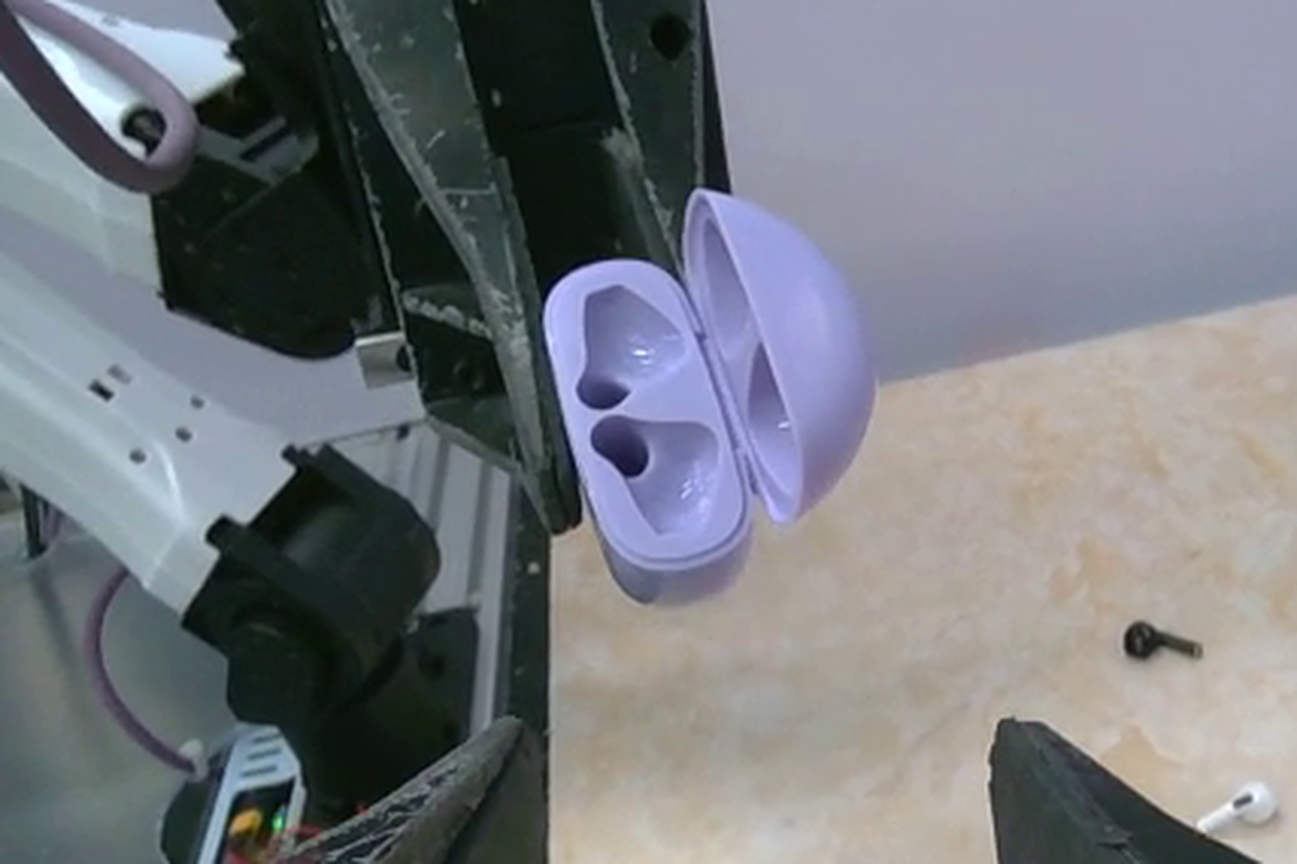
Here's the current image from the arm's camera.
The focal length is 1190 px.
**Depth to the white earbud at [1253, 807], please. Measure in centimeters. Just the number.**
44.3

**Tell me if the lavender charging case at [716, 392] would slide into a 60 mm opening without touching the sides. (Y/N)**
Y

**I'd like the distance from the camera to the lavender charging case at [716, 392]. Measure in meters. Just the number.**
0.161

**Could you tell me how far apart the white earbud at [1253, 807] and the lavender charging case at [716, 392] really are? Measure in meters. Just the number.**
0.352

